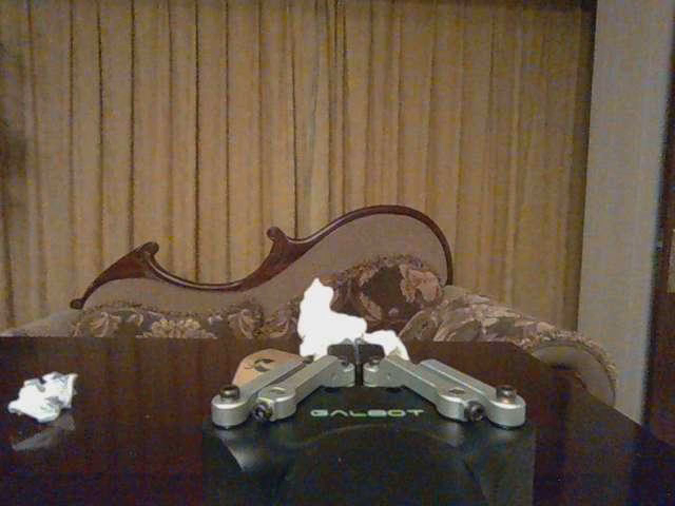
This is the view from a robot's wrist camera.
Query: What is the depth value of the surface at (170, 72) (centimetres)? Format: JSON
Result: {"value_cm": 226.8}
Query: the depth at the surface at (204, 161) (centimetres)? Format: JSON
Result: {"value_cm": 232.0}
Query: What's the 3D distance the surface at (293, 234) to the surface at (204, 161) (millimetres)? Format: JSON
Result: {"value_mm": 650}
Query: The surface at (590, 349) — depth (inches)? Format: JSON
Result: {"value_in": 40.8}
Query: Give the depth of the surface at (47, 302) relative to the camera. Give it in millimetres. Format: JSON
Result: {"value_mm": 2342}
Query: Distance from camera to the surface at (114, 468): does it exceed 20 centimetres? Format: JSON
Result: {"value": true}
